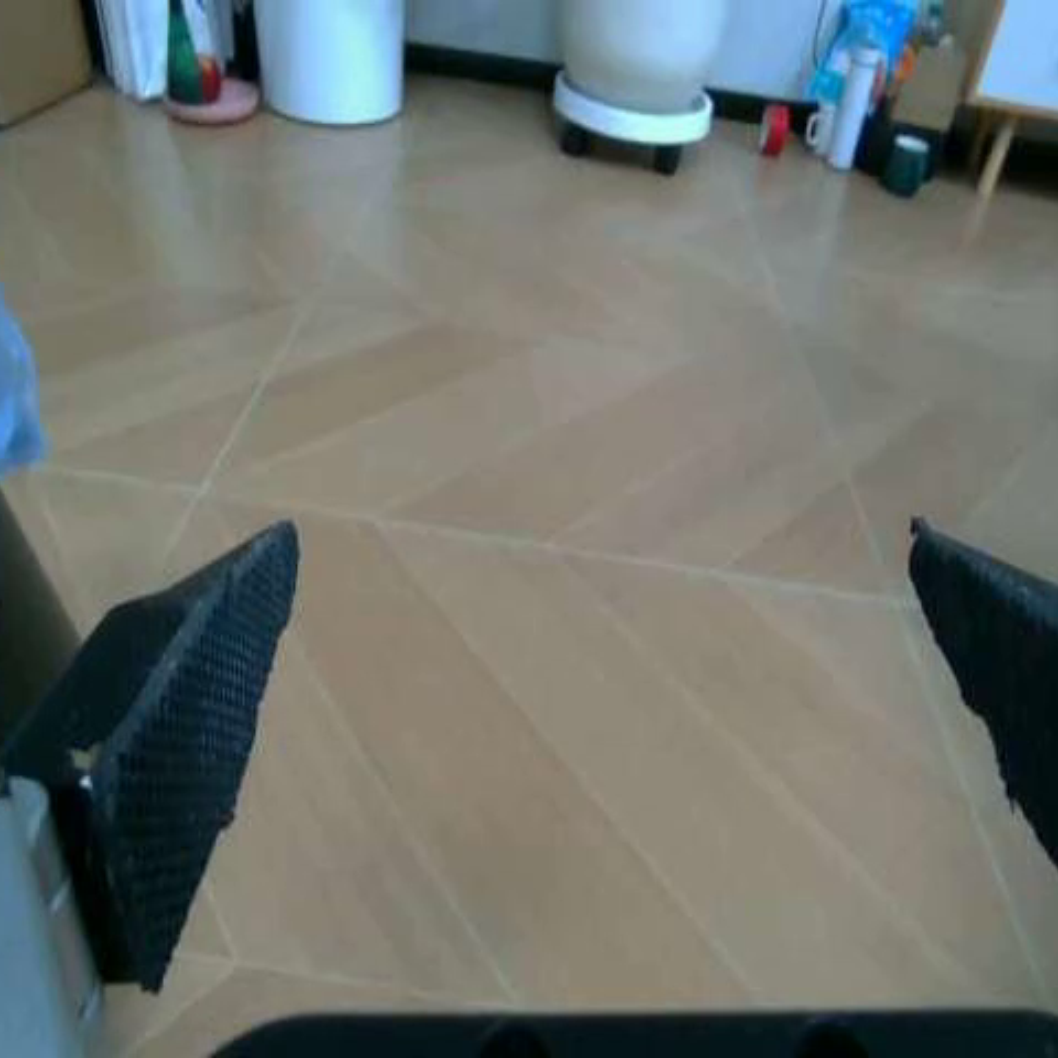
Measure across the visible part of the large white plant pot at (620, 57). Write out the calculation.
True size ≈ 34.1 cm
Edge pixels: (565, 57), (713, 57)
Size in the image = 713 - 565 = 148 px
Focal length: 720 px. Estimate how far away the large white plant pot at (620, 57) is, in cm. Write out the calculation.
Depth = focal length * true size / size in the image = 720 * 34.1 / 148 = 165.9 cm
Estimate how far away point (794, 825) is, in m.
0.63
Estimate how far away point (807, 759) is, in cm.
67.7
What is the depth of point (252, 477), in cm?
85.7
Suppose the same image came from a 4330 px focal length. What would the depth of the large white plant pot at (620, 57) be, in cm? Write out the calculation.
Depth = focal length * true size / size in the image = 4330 * 34.1 / 148 = 997.7 cm
